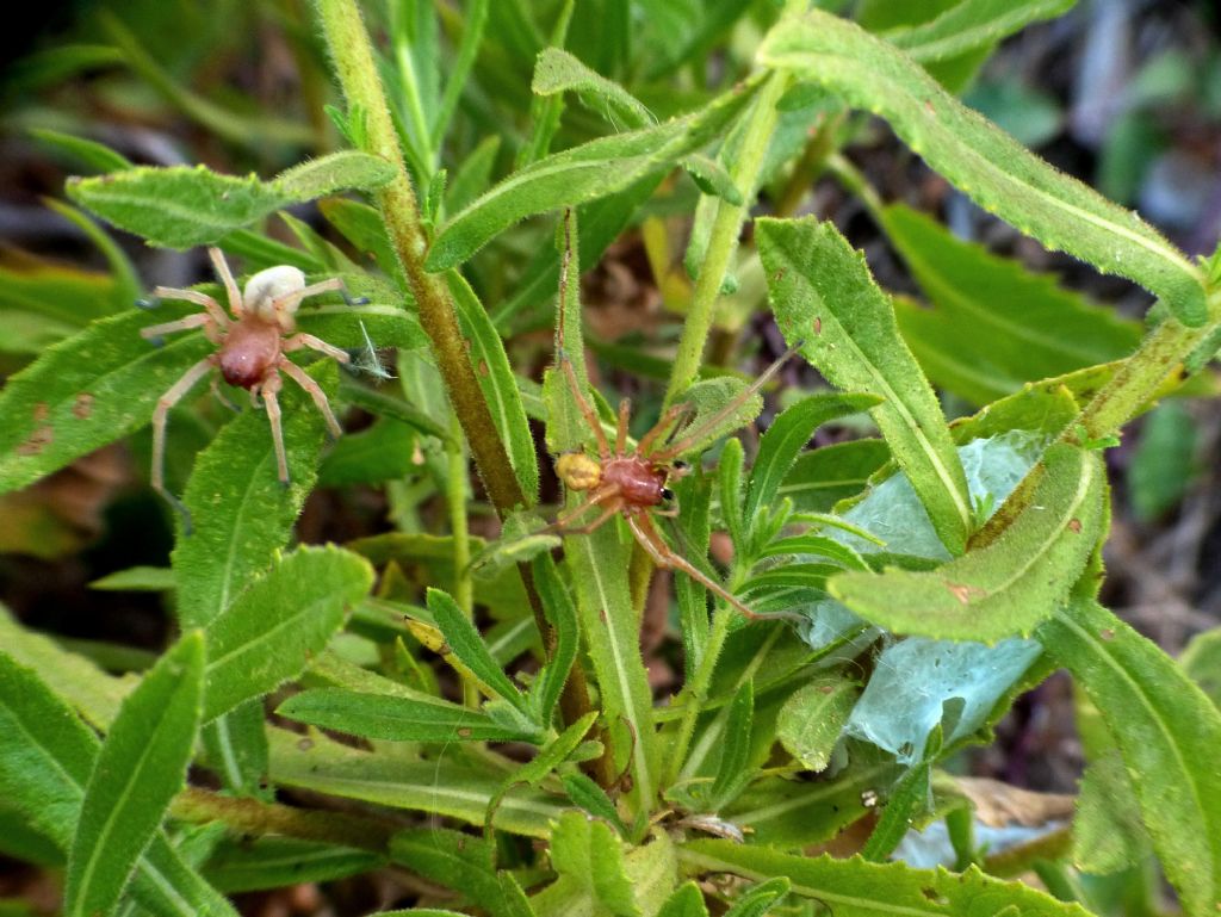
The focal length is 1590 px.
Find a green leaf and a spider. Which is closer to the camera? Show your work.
Green leaf: at (985, 156), depth ≈ 14.0 cm
Spider: at (643, 475), depth ≈ 16.2 cm
Depths: 14.0 < 16.2
Answer: green leaf
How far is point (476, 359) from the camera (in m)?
0.158
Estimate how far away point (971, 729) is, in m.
0.166
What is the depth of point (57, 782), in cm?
14.9
